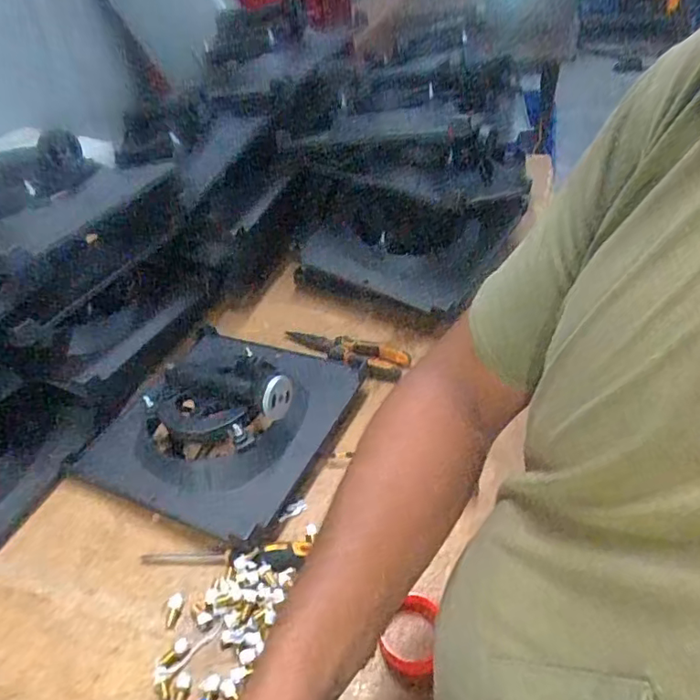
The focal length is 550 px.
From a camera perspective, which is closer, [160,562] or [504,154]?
[160,562]

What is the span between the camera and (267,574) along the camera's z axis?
577 millimetres

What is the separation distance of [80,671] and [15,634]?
8.8 cm

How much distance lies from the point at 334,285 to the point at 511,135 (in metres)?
0.436

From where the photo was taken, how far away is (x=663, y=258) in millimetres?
224

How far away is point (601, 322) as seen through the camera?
0.784 feet

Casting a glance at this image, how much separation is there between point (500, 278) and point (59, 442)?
0.610 meters

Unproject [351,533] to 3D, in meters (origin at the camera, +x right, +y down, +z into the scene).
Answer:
(0.001, 0.111, 0.332)

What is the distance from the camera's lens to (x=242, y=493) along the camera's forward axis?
25.16 inches

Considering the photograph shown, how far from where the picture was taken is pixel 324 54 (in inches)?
36.69

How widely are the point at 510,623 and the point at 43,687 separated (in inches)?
18.96

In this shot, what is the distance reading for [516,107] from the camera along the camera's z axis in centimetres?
100.8

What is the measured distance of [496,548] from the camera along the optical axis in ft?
1.049

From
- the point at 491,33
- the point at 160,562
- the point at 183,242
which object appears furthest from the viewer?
the point at 491,33

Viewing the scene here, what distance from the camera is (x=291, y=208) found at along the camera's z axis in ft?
3.108

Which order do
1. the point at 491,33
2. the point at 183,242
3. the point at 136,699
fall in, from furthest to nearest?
the point at 491,33 > the point at 183,242 > the point at 136,699

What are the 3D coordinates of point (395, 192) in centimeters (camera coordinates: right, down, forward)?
(7.2, -25.0, 87.0)

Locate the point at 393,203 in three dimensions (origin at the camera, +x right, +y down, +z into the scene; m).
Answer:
(0.070, -0.237, 0.886)

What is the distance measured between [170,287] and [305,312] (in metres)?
0.215

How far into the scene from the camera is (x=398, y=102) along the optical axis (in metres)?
0.969

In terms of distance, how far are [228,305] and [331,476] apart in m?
0.385

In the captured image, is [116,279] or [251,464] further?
[116,279]

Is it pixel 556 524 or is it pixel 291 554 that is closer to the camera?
pixel 556 524
